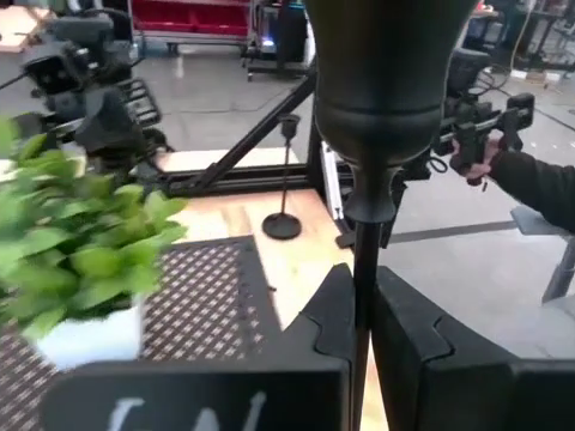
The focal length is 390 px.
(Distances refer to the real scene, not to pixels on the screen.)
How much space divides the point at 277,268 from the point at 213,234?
13.3 cm

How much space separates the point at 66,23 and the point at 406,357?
0.566m

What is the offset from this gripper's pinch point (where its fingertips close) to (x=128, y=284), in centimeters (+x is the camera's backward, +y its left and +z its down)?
(-12.0, 11.0, 1.9)

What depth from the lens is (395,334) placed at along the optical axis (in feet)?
0.235

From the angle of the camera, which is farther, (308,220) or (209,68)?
(209,68)

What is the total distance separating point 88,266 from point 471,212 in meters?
2.488

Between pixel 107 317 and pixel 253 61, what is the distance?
4441 mm

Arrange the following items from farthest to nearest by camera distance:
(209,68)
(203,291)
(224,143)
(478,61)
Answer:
1. (209,68)
2. (224,143)
3. (478,61)
4. (203,291)

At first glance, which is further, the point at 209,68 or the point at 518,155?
the point at 209,68

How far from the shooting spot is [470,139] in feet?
2.262

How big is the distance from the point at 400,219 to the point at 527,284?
0.746m

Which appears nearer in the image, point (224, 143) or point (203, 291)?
point (203, 291)

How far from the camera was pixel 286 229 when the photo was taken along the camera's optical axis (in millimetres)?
687

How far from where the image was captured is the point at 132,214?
28.5 centimetres

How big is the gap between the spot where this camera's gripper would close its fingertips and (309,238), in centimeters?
56.9

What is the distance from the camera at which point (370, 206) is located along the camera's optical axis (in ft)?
0.290

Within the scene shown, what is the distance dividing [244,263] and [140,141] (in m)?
0.375

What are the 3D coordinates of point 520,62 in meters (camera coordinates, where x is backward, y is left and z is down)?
(-4.741, -3.033, -1.995)

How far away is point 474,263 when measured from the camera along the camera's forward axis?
6.386 feet

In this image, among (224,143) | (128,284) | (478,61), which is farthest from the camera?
(224,143)

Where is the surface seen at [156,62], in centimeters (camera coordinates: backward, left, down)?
(-412.3, 132.7, -156.4)

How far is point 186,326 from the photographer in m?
0.349

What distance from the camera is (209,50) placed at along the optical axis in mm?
4594

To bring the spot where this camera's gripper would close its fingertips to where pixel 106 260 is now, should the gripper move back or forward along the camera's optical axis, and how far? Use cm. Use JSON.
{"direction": "forward", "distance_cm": 11.3}

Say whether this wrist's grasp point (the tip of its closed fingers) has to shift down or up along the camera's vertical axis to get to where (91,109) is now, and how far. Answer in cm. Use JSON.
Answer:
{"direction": "up", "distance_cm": 13.9}

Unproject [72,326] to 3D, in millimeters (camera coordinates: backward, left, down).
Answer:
(-268, 140, 73)

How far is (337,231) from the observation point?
698 mm
